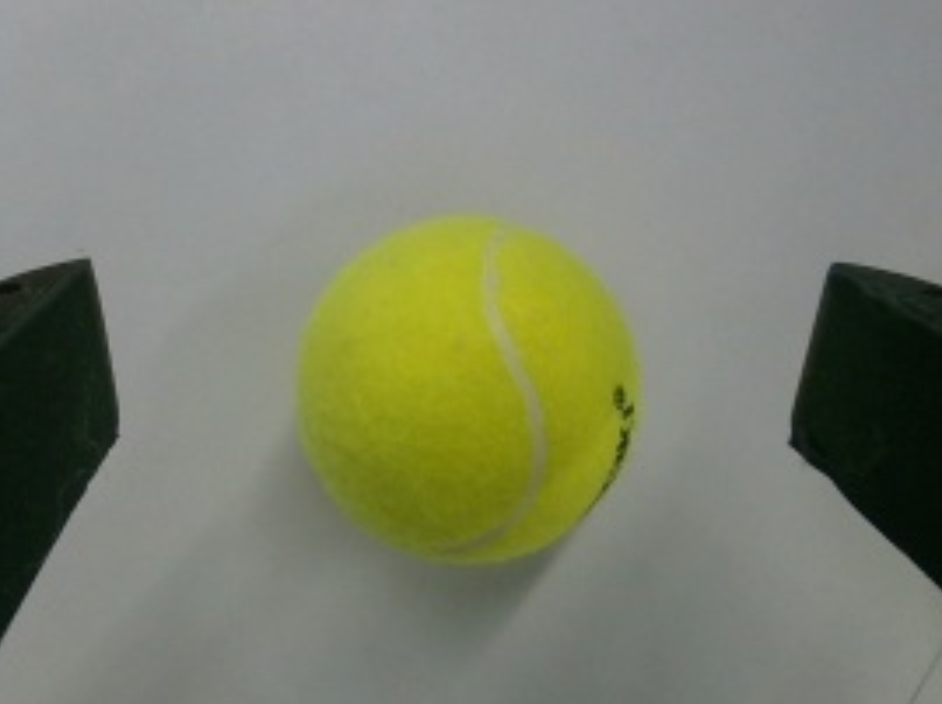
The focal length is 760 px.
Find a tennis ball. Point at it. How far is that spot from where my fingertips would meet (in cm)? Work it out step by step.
Where the fingertips would meet: pixel (439, 328), depth ≈ 10.8 cm
Tennis ball: pixel (463, 359), depth ≈ 11.9 cm
Ahead = object depth - fingertip depth = 11.9 - 10.8 = 1.1 cm
Right of the fingertips ≈ 0.4 cm
Down from the fingertips ≈ 0.4 cm
Distance = √(ahead² + right² + down²) = √(1.1² + 0.4² + 0.4²) = 1.2 cm
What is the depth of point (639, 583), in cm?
17.5
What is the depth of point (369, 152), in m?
0.202
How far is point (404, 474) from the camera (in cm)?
12.3
